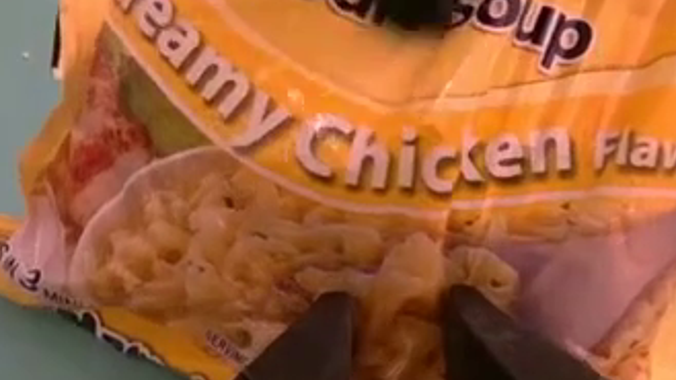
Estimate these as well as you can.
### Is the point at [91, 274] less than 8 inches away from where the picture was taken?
Yes.

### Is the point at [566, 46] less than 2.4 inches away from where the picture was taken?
No.

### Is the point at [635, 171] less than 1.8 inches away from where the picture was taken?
No.

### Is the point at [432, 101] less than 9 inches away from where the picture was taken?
Yes.

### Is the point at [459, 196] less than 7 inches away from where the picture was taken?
Yes.

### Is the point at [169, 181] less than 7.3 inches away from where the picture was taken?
Yes.

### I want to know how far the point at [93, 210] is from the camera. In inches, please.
Roughly 4.7 inches.

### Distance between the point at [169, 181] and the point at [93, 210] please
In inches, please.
Roughly 0.6 inches.

